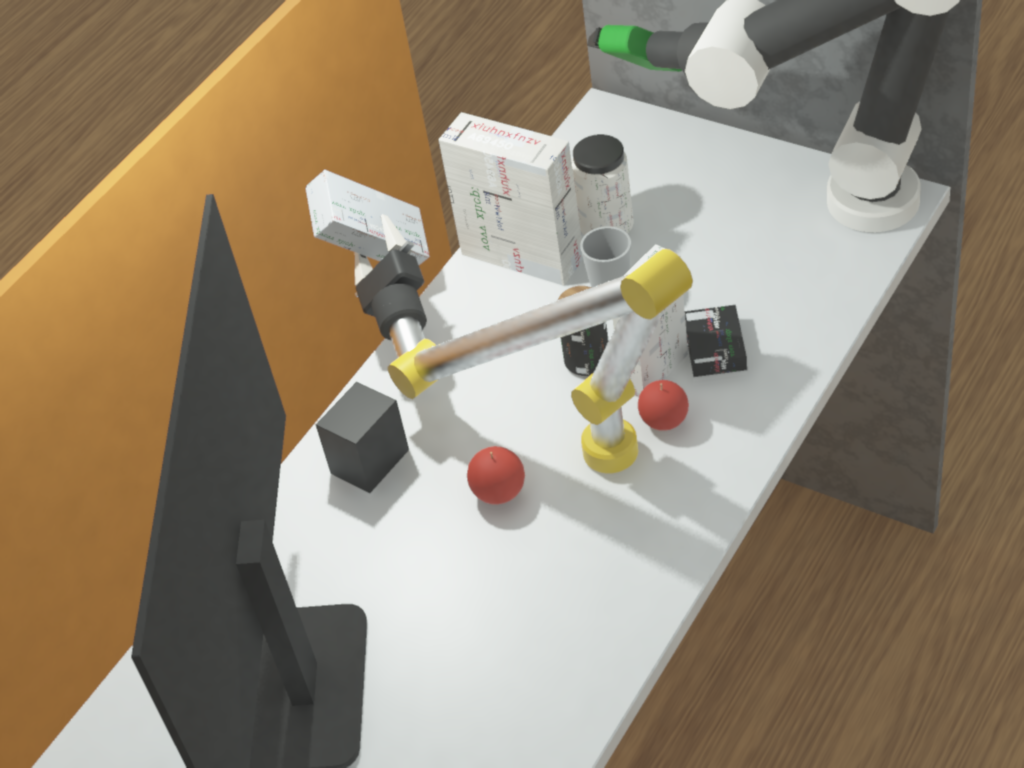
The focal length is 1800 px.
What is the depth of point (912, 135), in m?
2.385
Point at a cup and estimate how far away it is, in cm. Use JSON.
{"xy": [606, 254], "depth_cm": 238.7}
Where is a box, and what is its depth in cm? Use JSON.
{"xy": [715, 341], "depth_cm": 230.0}
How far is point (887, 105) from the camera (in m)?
2.294
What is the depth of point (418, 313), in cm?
227.0
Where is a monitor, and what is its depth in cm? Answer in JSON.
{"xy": [236, 562], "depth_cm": 183.3}
